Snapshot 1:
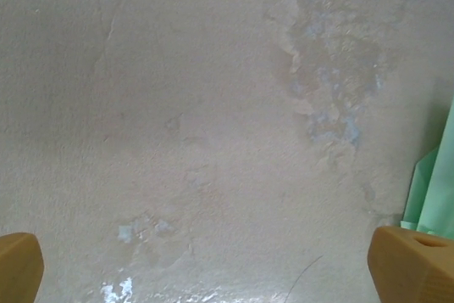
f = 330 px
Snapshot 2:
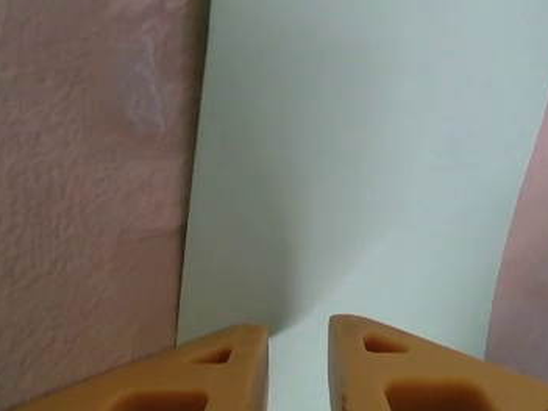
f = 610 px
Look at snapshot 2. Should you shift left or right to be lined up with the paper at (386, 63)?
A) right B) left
A
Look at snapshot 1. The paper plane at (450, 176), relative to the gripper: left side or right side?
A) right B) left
A
